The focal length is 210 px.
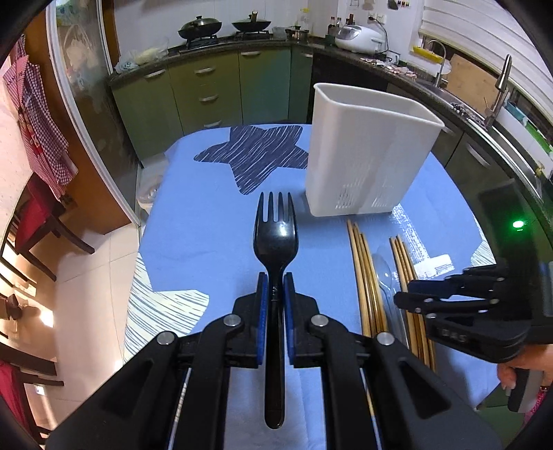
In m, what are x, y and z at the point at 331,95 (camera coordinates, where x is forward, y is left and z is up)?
(0.188, -0.061, 0.139)

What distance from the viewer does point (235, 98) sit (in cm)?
133.4

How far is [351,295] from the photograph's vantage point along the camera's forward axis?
21.4cm

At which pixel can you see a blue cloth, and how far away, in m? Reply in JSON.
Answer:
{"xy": [207, 215], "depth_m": 0.276}

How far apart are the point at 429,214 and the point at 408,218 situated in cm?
5.3

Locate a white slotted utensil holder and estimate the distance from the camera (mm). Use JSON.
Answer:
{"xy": [366, 155], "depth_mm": 189}

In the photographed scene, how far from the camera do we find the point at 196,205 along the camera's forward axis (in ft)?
0.94

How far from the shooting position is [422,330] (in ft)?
0.58

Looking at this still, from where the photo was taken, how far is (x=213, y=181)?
31.4cm

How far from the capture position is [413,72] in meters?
0.81

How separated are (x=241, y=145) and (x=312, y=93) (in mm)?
1152

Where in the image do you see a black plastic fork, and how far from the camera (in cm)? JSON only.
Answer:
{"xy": [275, 238], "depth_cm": 12.9}

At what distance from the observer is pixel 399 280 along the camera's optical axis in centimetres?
22.1

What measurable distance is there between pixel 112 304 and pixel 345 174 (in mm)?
1211

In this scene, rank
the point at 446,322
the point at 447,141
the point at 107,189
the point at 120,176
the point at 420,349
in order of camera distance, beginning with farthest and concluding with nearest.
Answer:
1. the point at 120,176
2. the point at 107,189
3. the point at 447,141
4. the point at 420,349
5. the point at 446,322

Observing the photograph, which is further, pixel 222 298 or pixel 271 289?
pixel 222 298

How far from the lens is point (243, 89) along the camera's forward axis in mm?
1296

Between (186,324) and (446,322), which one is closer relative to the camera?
(446,322)

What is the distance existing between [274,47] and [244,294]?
1578 millimetres

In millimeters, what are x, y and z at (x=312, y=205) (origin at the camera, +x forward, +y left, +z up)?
(259, -48, 27)
